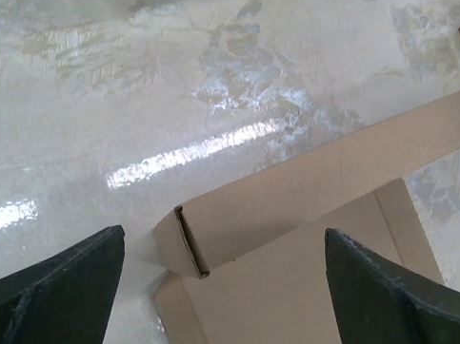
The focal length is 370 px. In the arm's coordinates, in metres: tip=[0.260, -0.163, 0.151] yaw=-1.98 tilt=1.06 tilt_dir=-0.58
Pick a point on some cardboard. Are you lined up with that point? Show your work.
Cardboard: at (223, 224)
Where the gripper would land, going straight down: (218, 234)
Error right in the picture ≈ 0.002 m
Error up in the picture ≈ 0.004 m
Picture right, in the arm's axes = (cos(yaw), sin(yaw)) = (cos(-1.98), sin(-1.98)) = (-0.398, -0.917)
Picture up, in the arm's axes = (-sin(yaw), cos(yaw)) = (0.917, -0.398)
Move = error right × picture right + error up × picture up = 0.002 × (-0.398, -0.917) + 0.004 × (0.917, -0.398) = (0.003, -0.003) m
Target = tip + move = (0.260, -0.163) + (0.003, -0.003) = (0.263, -0.166) m
Length of the move = √(0.003² + (-0.003)²) = 0.004 m
Lined up (within 0.02 m)? 0.004 < 0.02, so yes
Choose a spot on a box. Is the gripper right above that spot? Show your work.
Box: at (252, 332)
Where the gripper would land, going straight down: (218, 234)
Error right in the picture ≈ 0.062 m
Error up in the picture ≈ -0.069 m
Picture right, in the arm's axes = (cos(yaw), sin(yaw)) = (cos(-1.98), sin(-1.98)) = (-0.398, -0.917)
Picture up, in the arm's axes = (-sin(yaw), cos(yaw)) = (0.917, -0.398)
Move = error right × picture right + error up × picture up = 0.062 × (-0.398, -0.917) + (-0.069) × (0.917, -0.398) = (-0.088, -0.029) m
Target = tip + move = (0.260, -0.163) + (-0.088, -0.029) = (0.172, -0.192) m
Length of the move = √((-0.088)² + (-0.029)²) = 0.093 m
Lined up (within 0.02 m)? 0.093 ≥ 0.02, so no
